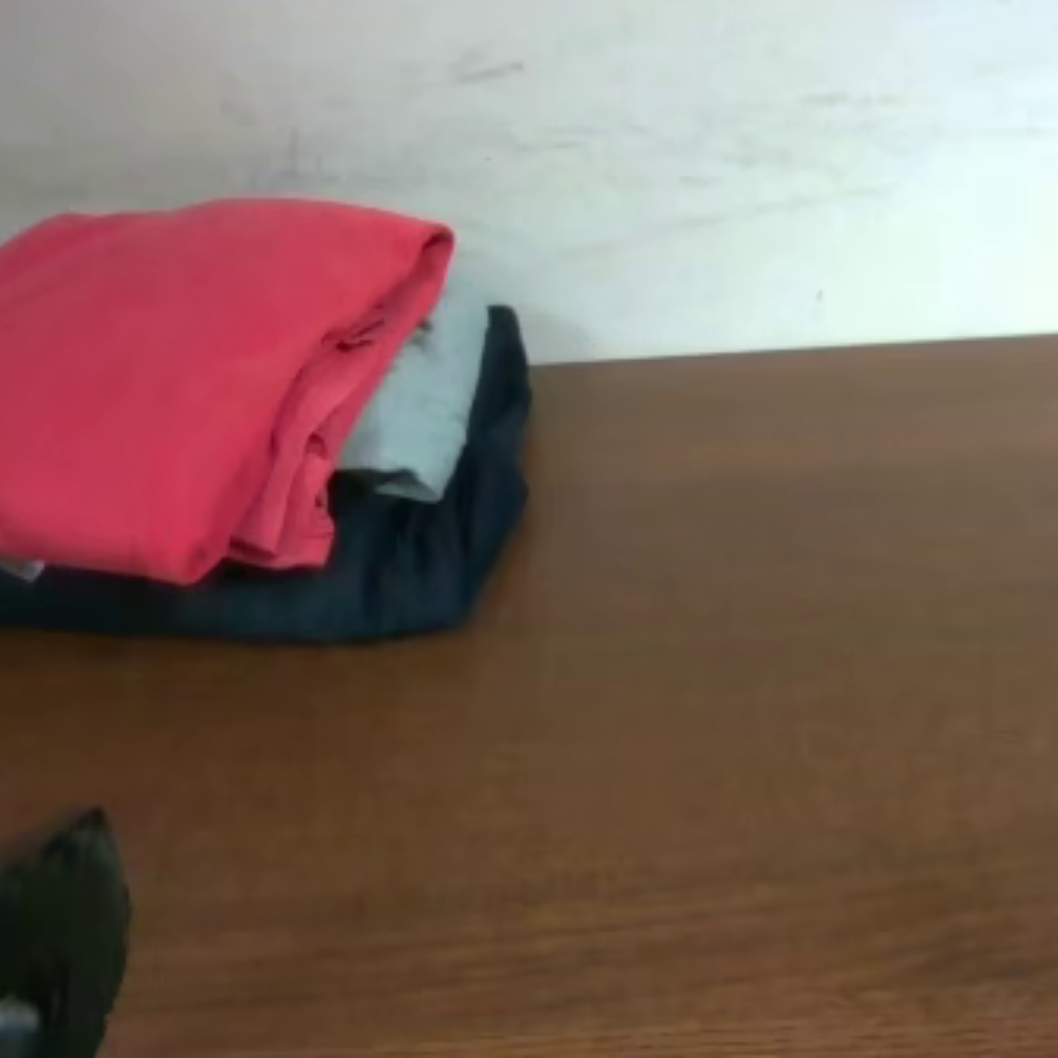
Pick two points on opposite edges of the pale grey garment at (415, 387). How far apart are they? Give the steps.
Actual span ≈ 3.8 cm
Endpoints: (387, 373), (466, 412)
Span in the image = √((466 - 387)² + (412 - 373)²) = 88 px
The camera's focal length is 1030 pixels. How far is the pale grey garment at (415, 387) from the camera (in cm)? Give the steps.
Distance from the camera = focal length × actual span / span in the image = 1030 × 3.8 / 88 = 44.5 cm
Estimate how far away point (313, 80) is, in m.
0.55
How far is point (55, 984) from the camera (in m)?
0.08
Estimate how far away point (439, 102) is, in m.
0.56
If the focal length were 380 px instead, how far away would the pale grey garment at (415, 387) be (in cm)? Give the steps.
Distance from the camera = focal length × actual span / span in the image = 380 × 3.8 / 88 = 16.4 cm
